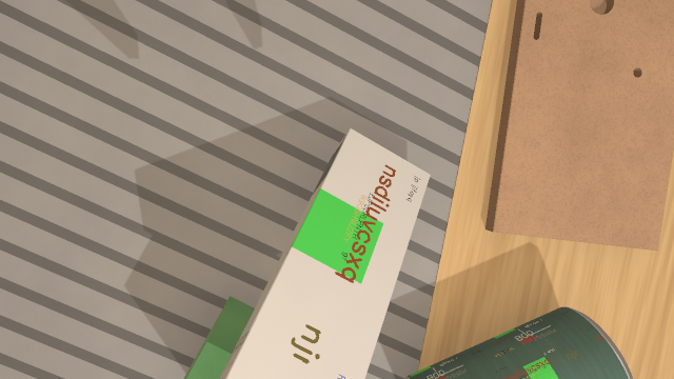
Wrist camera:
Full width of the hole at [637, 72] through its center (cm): 0.7
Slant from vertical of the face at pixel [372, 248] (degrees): 57
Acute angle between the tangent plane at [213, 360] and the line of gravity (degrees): 90
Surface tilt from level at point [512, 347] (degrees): 76
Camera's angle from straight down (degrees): 6
